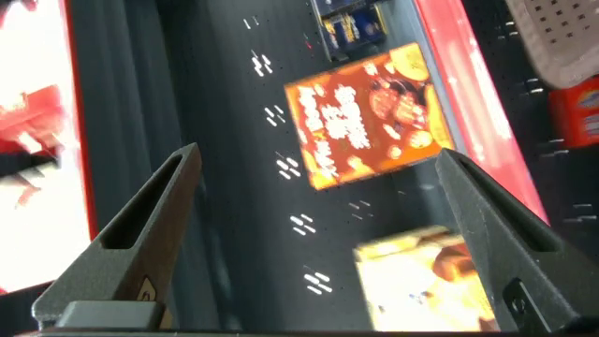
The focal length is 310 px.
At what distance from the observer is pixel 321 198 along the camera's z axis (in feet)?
1.96

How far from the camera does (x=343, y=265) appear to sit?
1.858 ft

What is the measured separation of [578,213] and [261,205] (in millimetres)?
554

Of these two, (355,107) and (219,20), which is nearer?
(355,107)

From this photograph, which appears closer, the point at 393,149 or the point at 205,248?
the point at 393,149

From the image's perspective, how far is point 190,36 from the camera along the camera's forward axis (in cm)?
67.1

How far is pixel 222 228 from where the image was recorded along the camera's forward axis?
634 millimetres

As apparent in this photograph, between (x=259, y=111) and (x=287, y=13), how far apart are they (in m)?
0.21

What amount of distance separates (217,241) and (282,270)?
149mm

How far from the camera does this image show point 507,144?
0.29 meters

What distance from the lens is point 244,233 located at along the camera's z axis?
24.52 inches

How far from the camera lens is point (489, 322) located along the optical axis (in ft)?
1.10

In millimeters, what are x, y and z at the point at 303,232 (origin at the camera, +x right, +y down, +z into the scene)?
(11, 126, 597)

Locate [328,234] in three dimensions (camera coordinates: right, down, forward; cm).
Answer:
(5.7, 12.7, 58.4)

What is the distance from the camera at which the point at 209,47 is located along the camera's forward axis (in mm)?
661

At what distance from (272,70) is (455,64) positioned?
386 mm

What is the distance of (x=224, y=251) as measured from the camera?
631 mm

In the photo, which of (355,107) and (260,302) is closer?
(355,107)

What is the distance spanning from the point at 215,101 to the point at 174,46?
0.527ft

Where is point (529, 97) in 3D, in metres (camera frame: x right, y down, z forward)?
(0.409, -0.125, 0.534)

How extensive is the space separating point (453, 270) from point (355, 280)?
0.787ft
